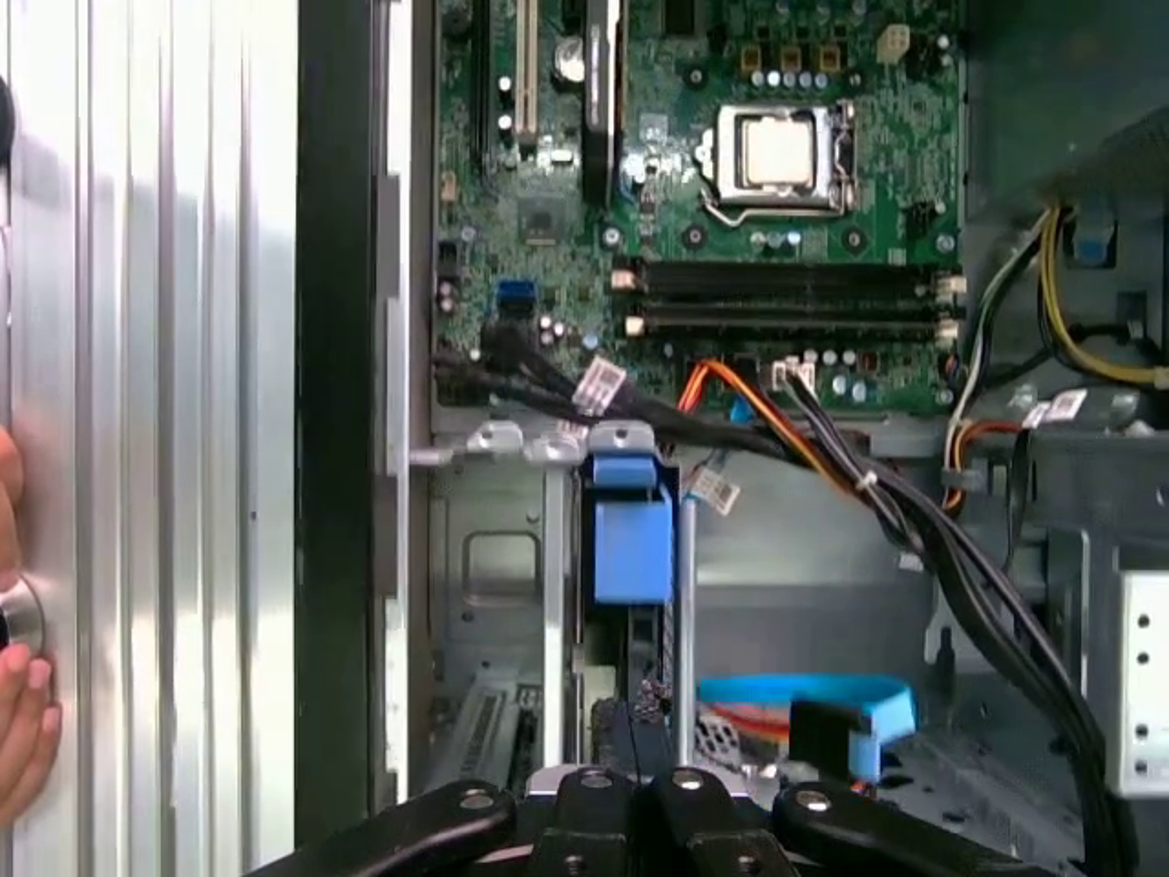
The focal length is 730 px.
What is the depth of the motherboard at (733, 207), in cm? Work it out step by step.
True size ~ 24.4 cm
Opposite edges: (439, 207), (959, 207)
Size in the image = 959 - 439 = 520 px
Depth = focal length * true size / size in the image = 730 * 24.4 / 520 = 34.3 cm
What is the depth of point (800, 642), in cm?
35.5
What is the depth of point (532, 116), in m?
0.319
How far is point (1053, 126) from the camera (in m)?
0.284
